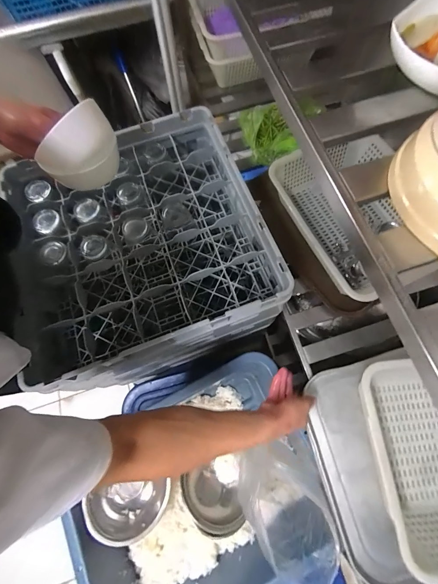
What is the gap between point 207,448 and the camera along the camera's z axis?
1.321ft

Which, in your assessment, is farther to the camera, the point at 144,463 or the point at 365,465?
the point at 365,465

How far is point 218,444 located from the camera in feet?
1.35

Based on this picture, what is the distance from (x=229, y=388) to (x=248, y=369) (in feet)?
0.24

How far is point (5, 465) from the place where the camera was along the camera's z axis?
21.4 centimetres

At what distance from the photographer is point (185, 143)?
2.233 feet

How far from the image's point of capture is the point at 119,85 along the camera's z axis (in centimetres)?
132.4

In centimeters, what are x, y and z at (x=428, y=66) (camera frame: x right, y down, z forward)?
(21.2, -22.8, 25.3)

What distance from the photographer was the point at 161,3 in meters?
0.70

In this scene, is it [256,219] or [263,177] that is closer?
[256,219]

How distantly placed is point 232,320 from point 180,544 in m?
0.54

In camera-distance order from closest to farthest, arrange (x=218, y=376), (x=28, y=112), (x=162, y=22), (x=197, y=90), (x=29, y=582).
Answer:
(x=28, y=112) < (x=218, y=376) < (x=162, y=22) < (x=197, y=90) < (x=29, y=582)

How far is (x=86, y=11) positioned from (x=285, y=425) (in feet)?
3.67

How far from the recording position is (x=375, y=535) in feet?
1.79

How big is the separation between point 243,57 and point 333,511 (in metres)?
1.11

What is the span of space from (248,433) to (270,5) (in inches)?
24.70

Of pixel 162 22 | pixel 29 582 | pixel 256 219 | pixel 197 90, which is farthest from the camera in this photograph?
pixel 29 582

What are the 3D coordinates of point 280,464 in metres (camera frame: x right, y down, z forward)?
(0.125, 0.338, 0.587)

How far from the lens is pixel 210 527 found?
24.41 inches

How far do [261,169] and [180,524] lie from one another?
0.92 meters

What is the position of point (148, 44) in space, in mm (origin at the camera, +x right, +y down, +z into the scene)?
(-272, -969, 987)

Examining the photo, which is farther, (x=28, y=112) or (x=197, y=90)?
(x=197, y=90)

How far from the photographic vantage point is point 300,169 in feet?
2.33
